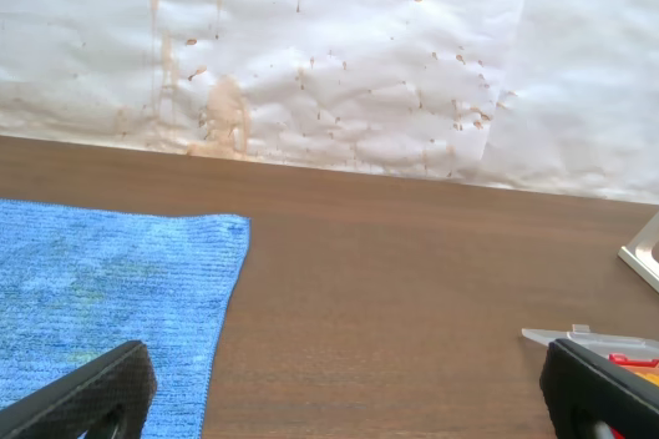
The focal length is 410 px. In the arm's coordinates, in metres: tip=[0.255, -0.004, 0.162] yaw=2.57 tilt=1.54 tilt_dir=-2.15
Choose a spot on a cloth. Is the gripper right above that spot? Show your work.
Cloth: at (76, 281)
Where the gripper would land: below the picture
Gap right in the picture ≈ -0.214 m
Gap up in the picture ≈ 0.190 m
Picture right, in the arm's axes = (cos(yaw), sin(yaw)) = (cos(2.57), sin(2.57)) = (-0.841, 0.541)
Picture up, in the arm's axes = (-sin(yaw), cos(yaw)) = (-0.541, -0.841)
Move = gap right · picture right + gap up · picture up = -0.214 · (-0.841, 0.541) + 0.190 · (-0.541, -0.841) = (0.077, -0.276) m
New position = tip + move = (0.255, -0.004) + (0.077, -0.276) = (0.332, -0.280) m
Length of the move = √(0.077² + (-0.276)²) = 0.287 m
Lined up (within 0.02 m)? 0.287 ≥ 0.02, so no
